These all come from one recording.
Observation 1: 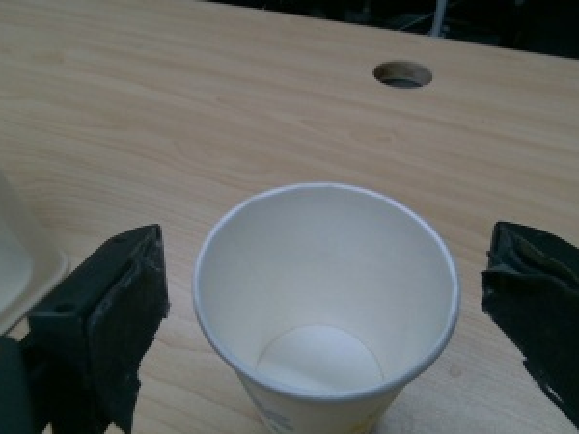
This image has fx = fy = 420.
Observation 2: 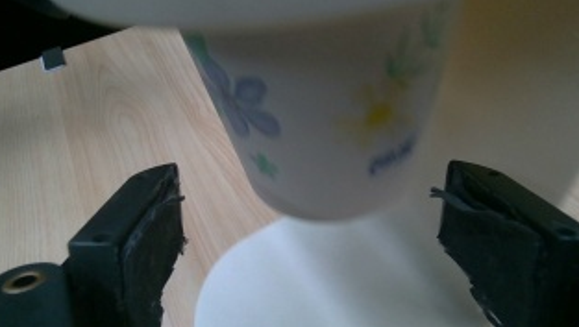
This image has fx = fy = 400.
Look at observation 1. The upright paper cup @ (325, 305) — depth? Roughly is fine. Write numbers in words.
Eighteen centimetres.
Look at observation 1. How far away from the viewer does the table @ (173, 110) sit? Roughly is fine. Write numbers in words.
Thirty-two centimetres.
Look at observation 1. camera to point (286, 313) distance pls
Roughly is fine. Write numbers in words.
Eighteen centimetres.
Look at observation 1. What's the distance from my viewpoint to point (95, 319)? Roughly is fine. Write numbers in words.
Six centimetres.
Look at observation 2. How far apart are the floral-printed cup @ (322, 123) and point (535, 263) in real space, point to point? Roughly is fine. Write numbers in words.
Five centimetres.
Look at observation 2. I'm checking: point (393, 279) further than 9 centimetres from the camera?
Yep.
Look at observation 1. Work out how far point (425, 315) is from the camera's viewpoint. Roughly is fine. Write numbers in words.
Thirteen centimetres.
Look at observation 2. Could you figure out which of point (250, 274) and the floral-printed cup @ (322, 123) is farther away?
Point (250, 274).
